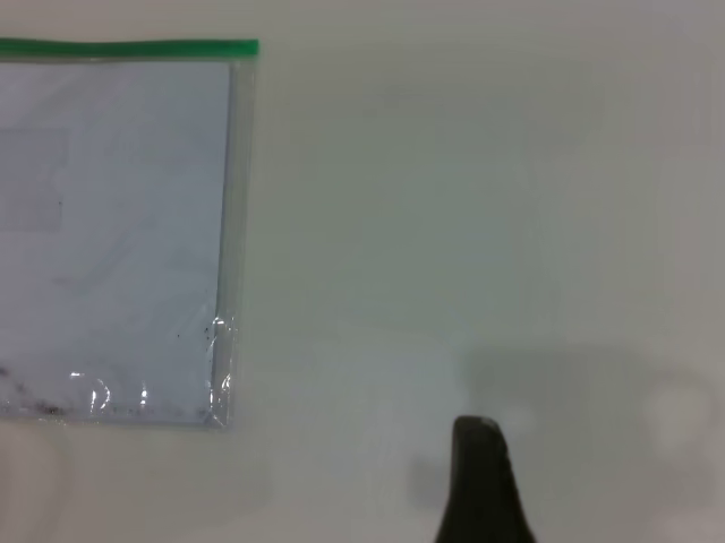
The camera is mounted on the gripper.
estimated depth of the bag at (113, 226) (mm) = 422
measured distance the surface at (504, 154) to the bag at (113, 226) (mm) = 240
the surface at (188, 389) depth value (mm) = 401
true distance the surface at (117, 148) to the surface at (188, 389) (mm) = 157
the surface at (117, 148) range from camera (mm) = 431
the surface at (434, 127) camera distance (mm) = 419
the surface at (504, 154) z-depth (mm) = 413
